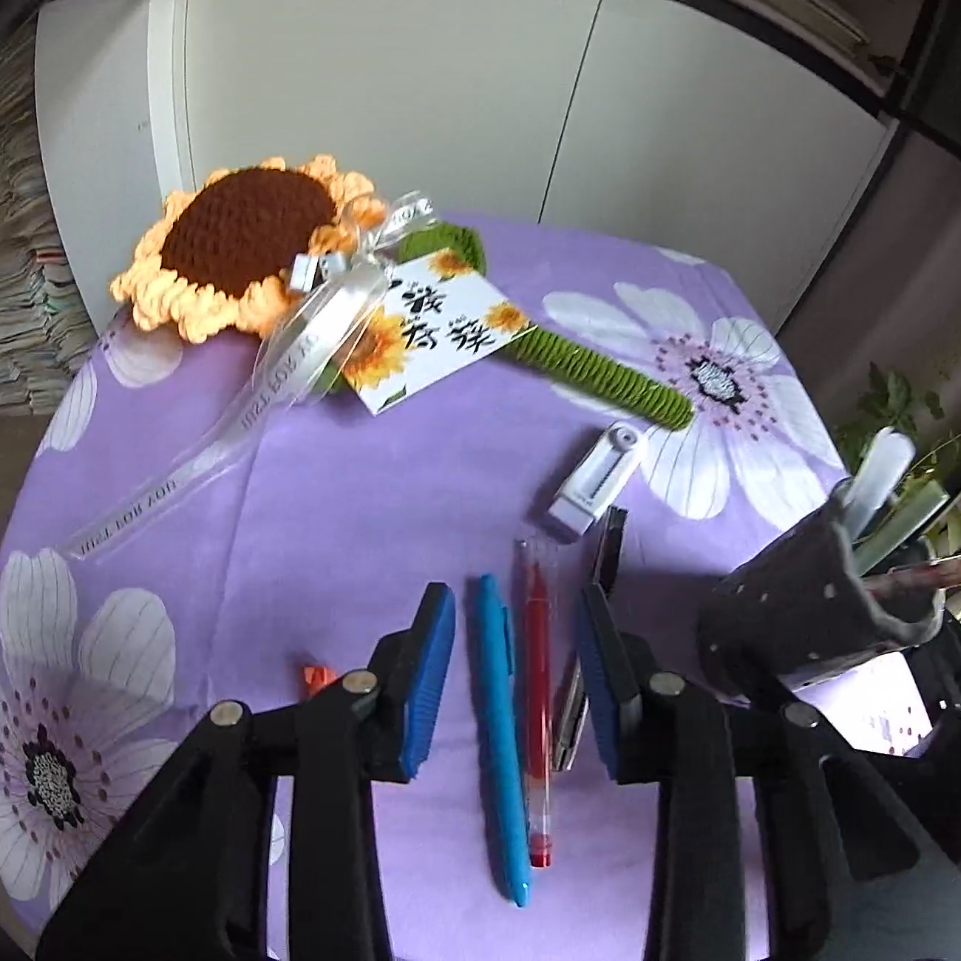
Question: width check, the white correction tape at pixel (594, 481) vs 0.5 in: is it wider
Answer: yes

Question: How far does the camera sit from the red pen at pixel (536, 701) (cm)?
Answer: 16.3

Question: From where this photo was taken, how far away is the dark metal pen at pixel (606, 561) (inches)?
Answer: 7.9

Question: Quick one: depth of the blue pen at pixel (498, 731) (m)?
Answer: 0.154

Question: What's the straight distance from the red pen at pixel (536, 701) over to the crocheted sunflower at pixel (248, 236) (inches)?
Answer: 11.6

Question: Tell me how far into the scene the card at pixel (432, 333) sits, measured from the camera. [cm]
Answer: 23.3

